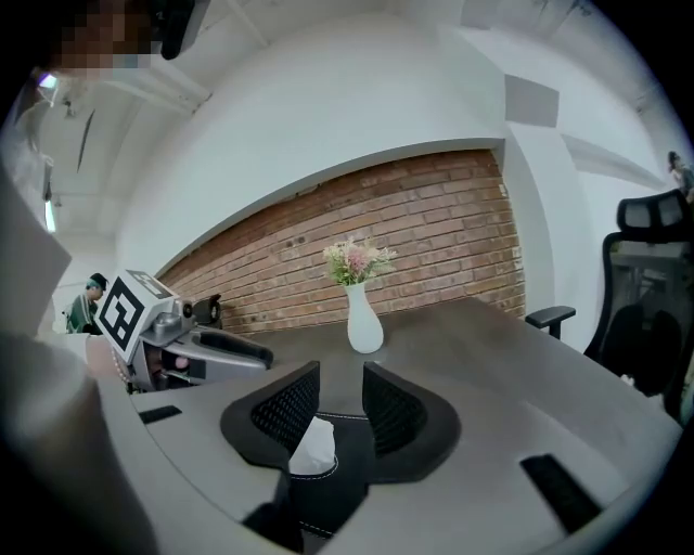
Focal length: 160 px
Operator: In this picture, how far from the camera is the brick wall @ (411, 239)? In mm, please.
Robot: Close to 677 millimeters.
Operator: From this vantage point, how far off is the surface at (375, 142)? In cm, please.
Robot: Approximately 52.9 centimeters.
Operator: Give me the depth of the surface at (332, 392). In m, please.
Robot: Maybe 0.317 meters.
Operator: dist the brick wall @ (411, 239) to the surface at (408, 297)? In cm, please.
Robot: I'd say 26.2 centimeters.
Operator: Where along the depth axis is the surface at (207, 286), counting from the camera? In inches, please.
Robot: It's roughly 39.4 inches from the lens.
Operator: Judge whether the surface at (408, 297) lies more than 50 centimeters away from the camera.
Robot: Yes
